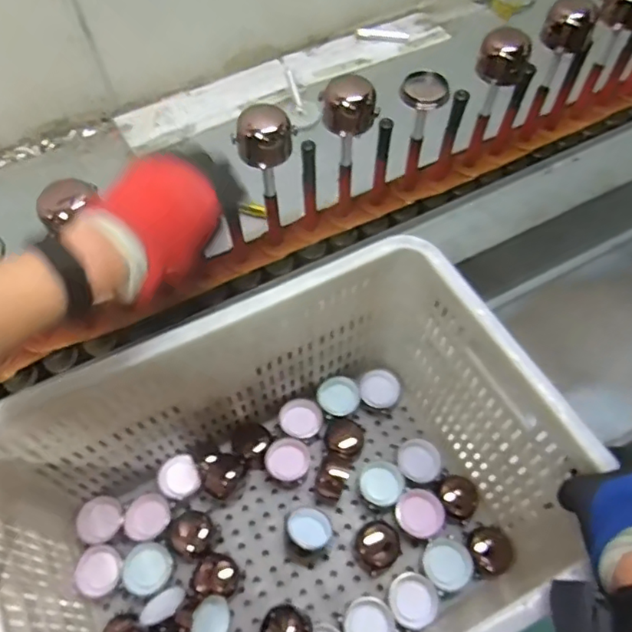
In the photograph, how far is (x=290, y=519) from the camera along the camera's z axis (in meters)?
0.681

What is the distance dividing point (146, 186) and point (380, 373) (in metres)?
0.463

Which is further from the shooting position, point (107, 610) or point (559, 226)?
point (559, 226)

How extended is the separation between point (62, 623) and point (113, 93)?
73.0cm

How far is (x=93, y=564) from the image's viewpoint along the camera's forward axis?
0.669 m

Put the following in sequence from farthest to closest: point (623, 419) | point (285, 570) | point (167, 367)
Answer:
point (623, 419) > point (285, 570) > point (167, 367)

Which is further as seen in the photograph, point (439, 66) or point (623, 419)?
point (439, 66)

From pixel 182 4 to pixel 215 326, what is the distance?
0.541m

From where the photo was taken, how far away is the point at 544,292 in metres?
0.897

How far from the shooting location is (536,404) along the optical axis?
0.519 meters

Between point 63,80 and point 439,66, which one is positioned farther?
point 439,66

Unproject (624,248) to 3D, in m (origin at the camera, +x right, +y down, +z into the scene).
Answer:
(0.540, -0.117, 0.962)

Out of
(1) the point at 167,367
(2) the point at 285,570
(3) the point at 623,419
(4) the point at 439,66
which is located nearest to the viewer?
(1) the point at 167,367

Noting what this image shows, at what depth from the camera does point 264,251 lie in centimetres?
71.8

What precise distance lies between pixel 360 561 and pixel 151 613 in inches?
10.09

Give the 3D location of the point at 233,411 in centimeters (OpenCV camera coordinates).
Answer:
(-10.6, 12.3, 70.9)

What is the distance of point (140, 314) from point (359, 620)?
445mm

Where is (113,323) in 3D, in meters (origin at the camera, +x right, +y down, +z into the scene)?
(-0.244, 0.009, 0.662)

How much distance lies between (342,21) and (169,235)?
27.46 inches

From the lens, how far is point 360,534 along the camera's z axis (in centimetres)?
70.0

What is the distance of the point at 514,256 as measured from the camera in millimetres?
795

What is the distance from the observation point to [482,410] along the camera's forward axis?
614 millimetres

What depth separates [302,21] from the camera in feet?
3.006
